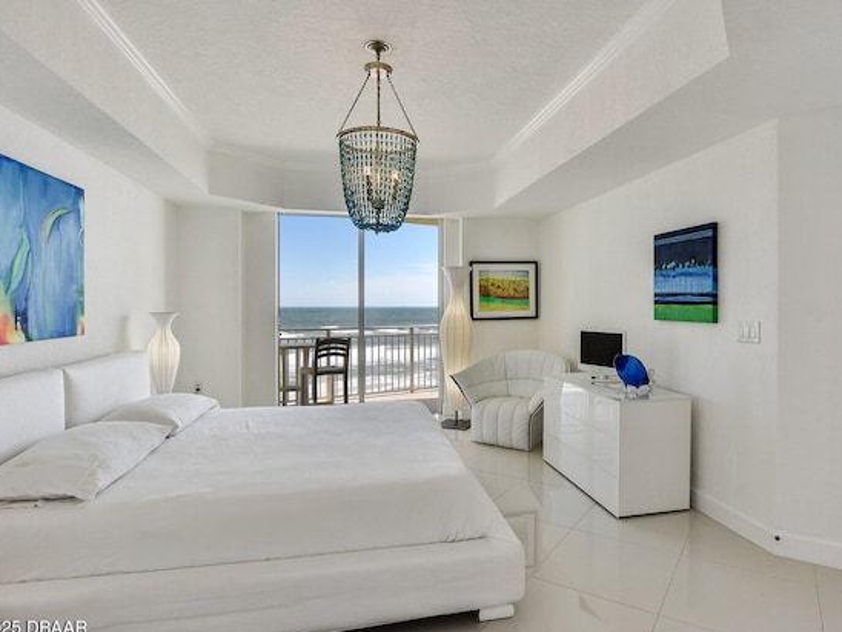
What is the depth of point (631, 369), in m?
3.223
